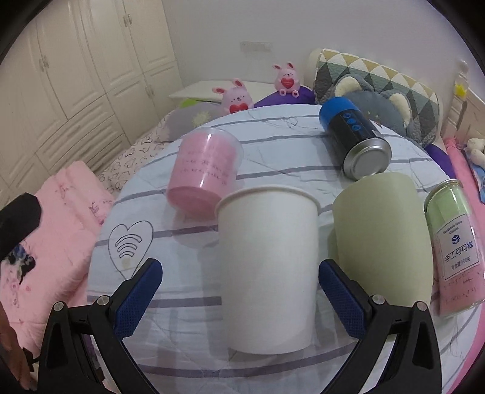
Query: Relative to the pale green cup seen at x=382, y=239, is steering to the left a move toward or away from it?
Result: away from
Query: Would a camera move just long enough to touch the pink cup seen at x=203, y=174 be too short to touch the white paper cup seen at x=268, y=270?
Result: no
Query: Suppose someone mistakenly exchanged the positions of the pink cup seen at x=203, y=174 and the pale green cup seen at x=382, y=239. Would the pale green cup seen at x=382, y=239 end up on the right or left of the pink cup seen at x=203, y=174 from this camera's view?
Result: left
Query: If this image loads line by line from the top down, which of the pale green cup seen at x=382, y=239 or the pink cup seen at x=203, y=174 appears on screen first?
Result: the pink cup
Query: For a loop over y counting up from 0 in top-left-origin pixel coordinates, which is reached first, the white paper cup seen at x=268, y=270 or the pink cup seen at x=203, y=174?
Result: the pink cup
